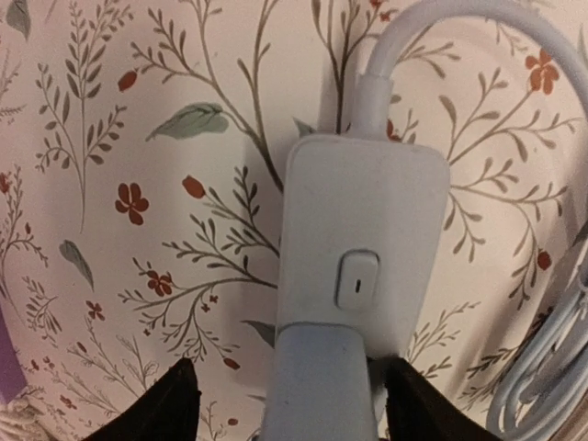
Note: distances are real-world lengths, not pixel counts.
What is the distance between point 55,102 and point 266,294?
12.4cm

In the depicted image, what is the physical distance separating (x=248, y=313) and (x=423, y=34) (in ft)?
0.40

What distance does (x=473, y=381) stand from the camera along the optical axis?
12.6 cm

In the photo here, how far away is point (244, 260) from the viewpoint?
11.6 centimetres

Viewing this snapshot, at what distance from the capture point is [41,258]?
0.425ft

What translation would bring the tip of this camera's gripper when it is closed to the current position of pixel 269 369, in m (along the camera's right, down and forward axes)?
(-0.011, 0.018, 0.040)

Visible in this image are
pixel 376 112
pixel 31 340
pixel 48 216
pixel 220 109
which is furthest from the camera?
pixel 31 340

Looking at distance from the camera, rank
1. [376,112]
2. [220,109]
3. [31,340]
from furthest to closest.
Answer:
[31,340]
[220,109]
[376,112]

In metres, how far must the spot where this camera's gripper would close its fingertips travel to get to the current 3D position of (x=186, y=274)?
0.06

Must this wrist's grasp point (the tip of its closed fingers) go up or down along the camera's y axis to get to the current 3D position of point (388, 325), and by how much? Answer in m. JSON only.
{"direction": "up", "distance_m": 0.020}

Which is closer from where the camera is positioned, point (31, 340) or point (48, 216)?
point (48, 216)

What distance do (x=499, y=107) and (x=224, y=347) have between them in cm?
14.8

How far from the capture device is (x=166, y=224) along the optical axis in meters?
0.12

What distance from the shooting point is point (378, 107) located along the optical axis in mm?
78

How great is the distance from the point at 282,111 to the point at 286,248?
0.05 meters

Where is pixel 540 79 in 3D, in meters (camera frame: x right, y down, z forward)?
(0.093, -0.051, 0.084)

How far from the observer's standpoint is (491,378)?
0.409 feet

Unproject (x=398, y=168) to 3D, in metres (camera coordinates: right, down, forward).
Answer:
(0.026, -0.012, 0.074)

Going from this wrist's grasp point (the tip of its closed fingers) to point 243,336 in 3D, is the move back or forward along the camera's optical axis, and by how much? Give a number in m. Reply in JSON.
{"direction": "forward", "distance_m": 0.035}

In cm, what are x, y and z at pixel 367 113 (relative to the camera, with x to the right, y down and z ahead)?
(2.0, -2.7, 7.9)

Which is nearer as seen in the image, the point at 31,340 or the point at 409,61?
the point at 409,61

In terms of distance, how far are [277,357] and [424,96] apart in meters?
0.09

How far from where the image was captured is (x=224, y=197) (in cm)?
11.0

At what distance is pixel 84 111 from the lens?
0.10m

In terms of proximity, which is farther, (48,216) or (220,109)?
(48,216)

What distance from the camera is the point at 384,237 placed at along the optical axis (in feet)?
0.26
